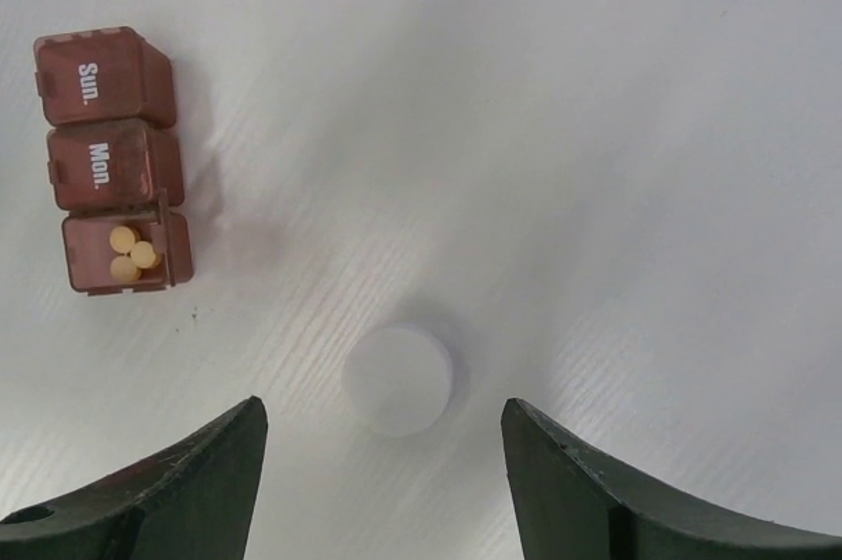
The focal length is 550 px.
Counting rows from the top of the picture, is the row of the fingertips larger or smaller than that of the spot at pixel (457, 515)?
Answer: Smaller
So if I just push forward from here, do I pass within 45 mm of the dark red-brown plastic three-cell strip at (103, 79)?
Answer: No
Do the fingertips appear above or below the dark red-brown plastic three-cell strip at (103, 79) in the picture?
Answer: Below
